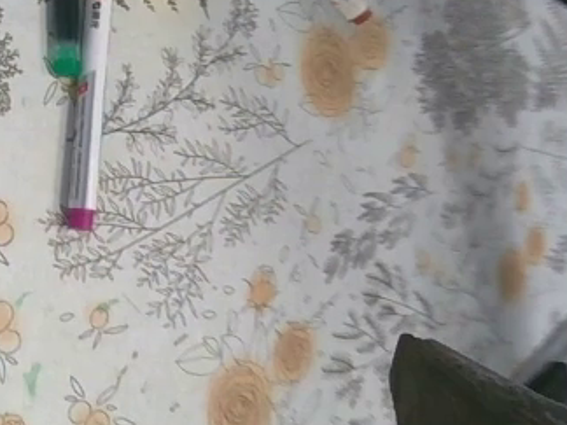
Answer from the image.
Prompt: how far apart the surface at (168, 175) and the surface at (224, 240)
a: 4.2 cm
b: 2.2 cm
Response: a

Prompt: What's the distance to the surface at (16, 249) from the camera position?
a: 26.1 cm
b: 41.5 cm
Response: a

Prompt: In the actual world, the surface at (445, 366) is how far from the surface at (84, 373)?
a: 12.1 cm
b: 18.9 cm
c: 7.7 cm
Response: b

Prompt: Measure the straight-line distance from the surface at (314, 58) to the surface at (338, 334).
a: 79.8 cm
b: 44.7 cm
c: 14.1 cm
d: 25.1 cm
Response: c

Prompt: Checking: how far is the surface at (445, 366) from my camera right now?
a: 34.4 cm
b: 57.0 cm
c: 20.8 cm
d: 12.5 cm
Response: d

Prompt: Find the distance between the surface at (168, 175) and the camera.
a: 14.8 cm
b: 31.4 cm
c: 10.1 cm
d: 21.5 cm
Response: b

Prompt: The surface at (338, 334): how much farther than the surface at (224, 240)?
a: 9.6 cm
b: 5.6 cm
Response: b

